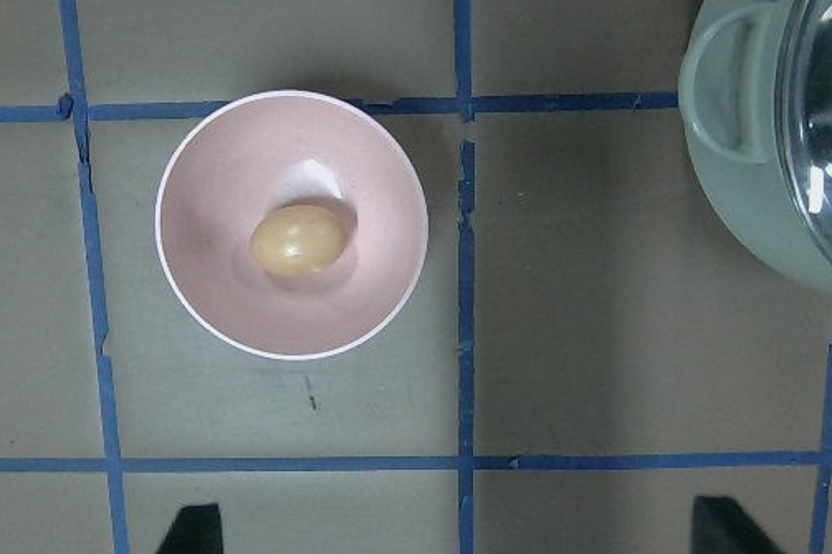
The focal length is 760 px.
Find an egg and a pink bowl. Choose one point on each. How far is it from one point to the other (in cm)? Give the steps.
Egg: pixel (300, 237), depth ≈ 44.6 cm
Pink bowl: pixel (278, 149), depth ≈ 46.4 cm
Gap across the image ≈ 5.5 cm
Depth gap = 46.4 − 44.6 = 1.8 cm
Straight-line distance = √(gap across the image² + depth gap²) = √(5.5² + 1.8²) = 5.8 cm
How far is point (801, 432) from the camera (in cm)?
50.3
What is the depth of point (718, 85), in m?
0.380
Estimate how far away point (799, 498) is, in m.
0.513
